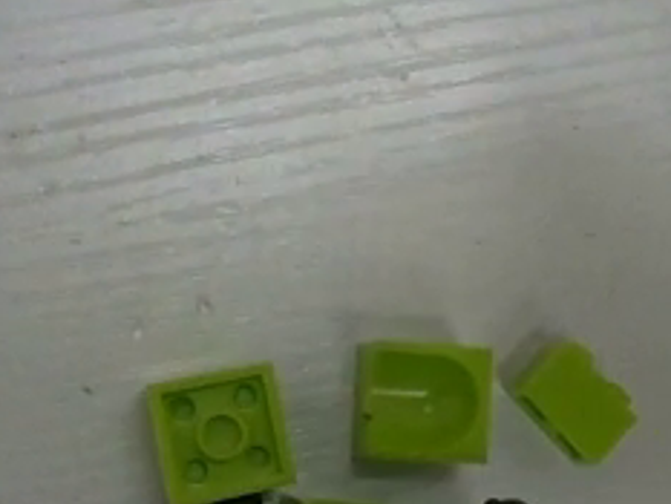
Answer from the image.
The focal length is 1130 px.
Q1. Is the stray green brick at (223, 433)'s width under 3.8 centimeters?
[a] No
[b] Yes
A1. b

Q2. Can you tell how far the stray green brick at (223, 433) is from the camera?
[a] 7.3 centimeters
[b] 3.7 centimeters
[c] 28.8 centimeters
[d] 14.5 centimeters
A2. d

